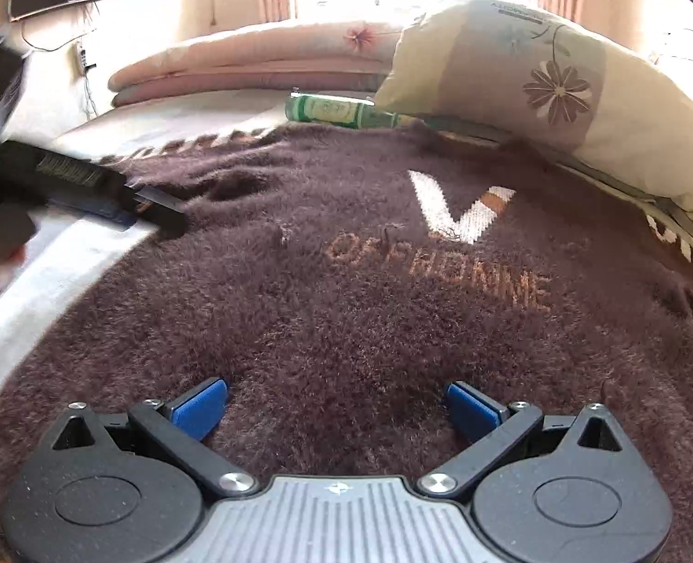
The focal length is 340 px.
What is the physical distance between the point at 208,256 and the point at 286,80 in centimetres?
74.6

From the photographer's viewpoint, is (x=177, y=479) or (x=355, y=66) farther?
(x=355, y=66)

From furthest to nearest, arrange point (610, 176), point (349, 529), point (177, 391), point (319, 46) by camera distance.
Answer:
point (319, 46), point (610, 176), point (177, 391), point (349, 529)

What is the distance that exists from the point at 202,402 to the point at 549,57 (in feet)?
1.942

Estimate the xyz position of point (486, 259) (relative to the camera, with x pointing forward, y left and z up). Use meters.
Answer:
(0.218, -0.095, 0.015)

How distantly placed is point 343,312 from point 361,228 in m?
0.086

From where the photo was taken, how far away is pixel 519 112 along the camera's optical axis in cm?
41.9

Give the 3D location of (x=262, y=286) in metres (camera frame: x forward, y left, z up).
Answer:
(0.195, 0.049, -0.002)

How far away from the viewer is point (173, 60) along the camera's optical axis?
811 mm

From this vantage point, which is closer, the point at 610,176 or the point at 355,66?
the point at 610,176

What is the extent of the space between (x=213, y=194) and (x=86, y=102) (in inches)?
73.44

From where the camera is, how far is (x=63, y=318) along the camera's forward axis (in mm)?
162

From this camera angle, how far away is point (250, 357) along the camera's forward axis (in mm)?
155

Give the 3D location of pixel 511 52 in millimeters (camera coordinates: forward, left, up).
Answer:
(390, -253, 355)

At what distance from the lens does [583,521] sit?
0.115ft

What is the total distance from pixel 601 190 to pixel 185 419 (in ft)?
1.501

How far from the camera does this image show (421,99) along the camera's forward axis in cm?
48.1

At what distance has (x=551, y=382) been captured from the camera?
0.144m

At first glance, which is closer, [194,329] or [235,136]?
[194,329]

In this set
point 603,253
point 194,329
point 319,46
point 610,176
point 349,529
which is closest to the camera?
point 349,529

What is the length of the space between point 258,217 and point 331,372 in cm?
15.2

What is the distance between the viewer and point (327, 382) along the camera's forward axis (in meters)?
0.147

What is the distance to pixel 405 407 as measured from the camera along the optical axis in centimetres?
13.8
